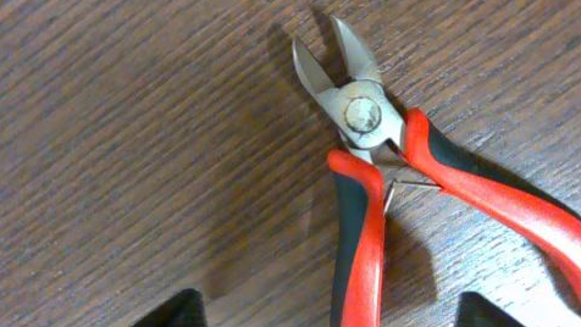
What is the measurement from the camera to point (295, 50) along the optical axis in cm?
8.8

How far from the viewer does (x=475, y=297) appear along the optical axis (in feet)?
0.275

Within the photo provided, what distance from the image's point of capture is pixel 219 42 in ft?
0.317

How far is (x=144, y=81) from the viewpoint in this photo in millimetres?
99

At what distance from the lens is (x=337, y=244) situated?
102 mm

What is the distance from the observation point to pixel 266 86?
9.7cm

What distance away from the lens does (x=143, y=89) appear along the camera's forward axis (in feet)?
0.326

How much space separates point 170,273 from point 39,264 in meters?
0.034

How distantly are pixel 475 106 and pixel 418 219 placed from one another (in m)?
0.032

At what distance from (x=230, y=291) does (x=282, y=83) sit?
0.055 metres

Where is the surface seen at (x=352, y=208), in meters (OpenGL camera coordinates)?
(0.014, -0.010, -0.089)

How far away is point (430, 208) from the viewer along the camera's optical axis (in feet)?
0.326

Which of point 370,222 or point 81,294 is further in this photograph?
point 81,294

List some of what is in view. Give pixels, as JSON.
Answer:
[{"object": "red-and-black wire cutters", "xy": [361, 111]}]

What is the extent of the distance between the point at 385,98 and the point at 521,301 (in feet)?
0.225

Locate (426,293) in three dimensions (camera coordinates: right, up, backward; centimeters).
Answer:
(3.7, -3.5, -10.3)
